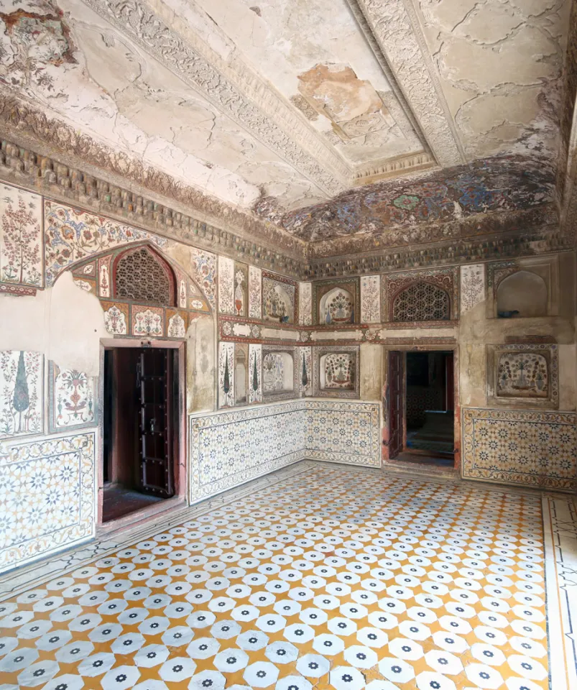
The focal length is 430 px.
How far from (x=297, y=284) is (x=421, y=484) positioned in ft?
10.8

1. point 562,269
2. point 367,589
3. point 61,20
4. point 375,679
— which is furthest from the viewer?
point 562,269

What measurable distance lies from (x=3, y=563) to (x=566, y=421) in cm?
551

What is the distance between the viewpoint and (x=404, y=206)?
530 cm

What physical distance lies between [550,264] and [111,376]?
5415 mm

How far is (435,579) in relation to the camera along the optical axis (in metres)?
3.01

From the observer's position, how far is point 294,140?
12.5ft

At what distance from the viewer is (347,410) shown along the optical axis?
626cm

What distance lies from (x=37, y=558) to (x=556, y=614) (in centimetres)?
346

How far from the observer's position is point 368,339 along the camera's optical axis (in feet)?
20.1

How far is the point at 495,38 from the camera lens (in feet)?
8.55

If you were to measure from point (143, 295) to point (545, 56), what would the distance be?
357 cm

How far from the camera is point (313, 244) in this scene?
21.3ft

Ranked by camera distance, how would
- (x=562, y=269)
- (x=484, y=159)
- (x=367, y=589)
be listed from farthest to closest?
(x=562, y=269) > (x=484, y=159) > (x=367, y=589)

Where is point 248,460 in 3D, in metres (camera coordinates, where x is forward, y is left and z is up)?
(5.30, 0.48, -1.41)

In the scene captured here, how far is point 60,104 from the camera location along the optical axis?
3062mm

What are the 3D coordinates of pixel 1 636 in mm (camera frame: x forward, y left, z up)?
(2367, 1569, -1595)

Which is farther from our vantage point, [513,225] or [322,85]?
[513,225]

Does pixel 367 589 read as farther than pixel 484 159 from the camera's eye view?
No

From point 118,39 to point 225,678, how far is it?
137 inches

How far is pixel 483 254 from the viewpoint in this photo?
540 cm

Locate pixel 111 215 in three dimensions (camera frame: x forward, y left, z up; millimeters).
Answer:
(3754, 1540, 1126)

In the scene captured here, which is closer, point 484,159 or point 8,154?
point 8,154
